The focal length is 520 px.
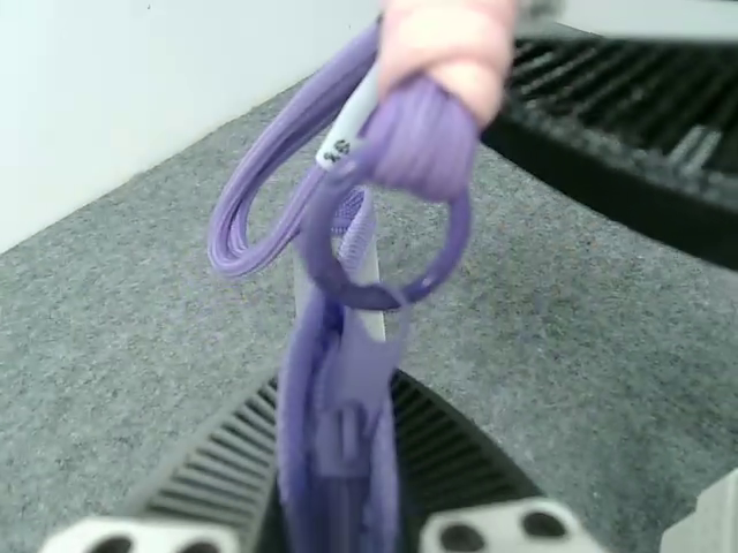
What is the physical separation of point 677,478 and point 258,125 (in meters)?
0.47

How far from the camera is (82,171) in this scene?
46.9 centimetres

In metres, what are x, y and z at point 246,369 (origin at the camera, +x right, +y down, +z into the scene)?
(-0.083, 0.064, 0.357)

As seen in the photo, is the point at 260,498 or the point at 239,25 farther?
the point at 239,25

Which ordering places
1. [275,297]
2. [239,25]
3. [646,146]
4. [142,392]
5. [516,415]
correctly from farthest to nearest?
[239,25] → [275,297] → [142,392] → [516,415] → [646,146]

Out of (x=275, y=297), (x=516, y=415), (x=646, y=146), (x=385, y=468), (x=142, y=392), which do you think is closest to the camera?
(x=646, y=146)

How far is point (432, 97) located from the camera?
0.220 ft

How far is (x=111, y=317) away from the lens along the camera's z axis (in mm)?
395

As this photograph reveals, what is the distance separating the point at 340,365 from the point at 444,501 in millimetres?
40

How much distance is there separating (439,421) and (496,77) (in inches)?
2.54

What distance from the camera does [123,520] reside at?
71 millimetres

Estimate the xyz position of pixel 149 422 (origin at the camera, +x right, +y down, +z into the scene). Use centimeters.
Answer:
(-14.1, 9.4, 33.8)

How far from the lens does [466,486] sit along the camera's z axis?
84 millimetres

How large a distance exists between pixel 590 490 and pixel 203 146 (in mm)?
450

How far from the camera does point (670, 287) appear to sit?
1.236ft

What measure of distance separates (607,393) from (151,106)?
1.474ft

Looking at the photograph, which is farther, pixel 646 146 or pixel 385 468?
pixel 385 468

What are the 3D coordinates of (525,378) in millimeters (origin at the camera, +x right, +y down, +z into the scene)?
(102, 66, 338)

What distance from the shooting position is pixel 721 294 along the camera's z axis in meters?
0.37

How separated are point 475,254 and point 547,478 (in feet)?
0.57

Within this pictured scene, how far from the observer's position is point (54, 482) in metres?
0.32

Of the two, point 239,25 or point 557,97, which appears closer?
point 557,97

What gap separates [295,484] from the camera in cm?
9.2
